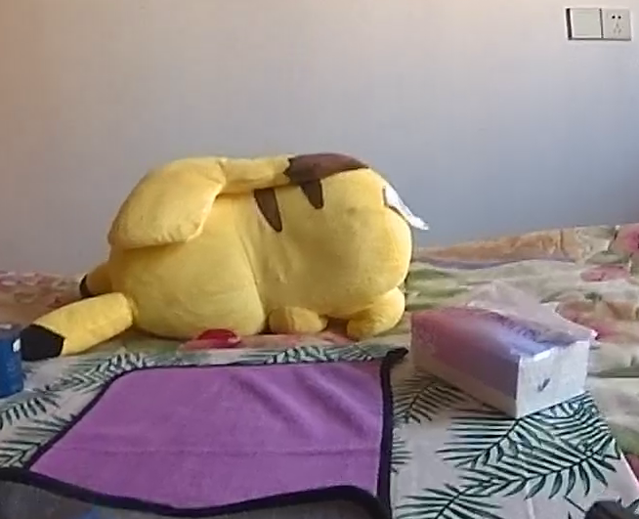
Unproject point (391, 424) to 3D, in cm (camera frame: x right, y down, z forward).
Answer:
(5.7, 13.2, 56.7)

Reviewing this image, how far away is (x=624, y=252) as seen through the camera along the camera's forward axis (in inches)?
40.82

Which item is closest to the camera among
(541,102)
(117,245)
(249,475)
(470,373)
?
(249,475)

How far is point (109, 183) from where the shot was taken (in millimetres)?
1957

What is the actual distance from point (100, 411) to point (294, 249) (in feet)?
1.06

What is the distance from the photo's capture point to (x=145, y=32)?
1846 millimetres

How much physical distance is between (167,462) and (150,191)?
41.7 cm

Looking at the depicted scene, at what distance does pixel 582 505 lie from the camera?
0.43 meters

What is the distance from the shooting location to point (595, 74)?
172.3cm

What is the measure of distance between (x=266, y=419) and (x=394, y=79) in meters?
1.36

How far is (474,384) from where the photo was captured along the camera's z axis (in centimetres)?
61.1

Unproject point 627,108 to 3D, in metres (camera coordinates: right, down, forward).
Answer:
(0.789, -0.405, 1.729)

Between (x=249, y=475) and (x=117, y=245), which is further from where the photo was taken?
(x=117, y=245)

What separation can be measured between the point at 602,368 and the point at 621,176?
1245 mm

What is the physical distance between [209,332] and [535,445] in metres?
0.45

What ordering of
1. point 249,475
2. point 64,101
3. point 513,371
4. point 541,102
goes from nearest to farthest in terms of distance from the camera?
point 249,475, point 513,371, point 541,102, point 64,101

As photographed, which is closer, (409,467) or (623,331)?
(409,467)

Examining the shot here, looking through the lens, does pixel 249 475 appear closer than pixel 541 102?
Yes

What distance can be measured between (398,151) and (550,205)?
42.0 centimetres

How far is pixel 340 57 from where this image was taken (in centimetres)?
180.4

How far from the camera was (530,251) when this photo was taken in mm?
1085

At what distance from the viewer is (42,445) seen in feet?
1.87

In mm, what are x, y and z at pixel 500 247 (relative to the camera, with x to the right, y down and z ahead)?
(281, -21, 1103)
